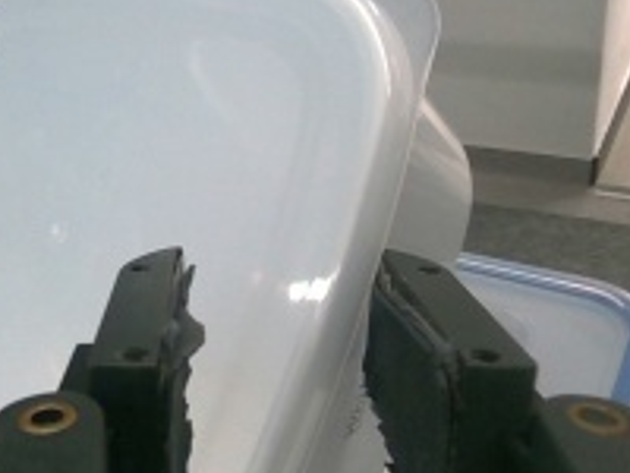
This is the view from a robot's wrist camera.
Report the depth value at the spot at pixel (389,364). Reply in plain English. Its depth is about 9.3 centimeters.
Compare the depth of the spot at pixel (559,424) and the spot at pixel (184,89); which is closer to the camera? Reply in plain English. the spot at pixel (559,424)
between the spot at pixel (530,48) and the spot at pixel (212,408) which is further from camera
Reply in plain English. the spot at pixel (530,48)
What distance is the spot at pixel (546,234) from the camera at? Reply in plain English. The camera is 161.3 centimeters from the spot at pixel (546,234).
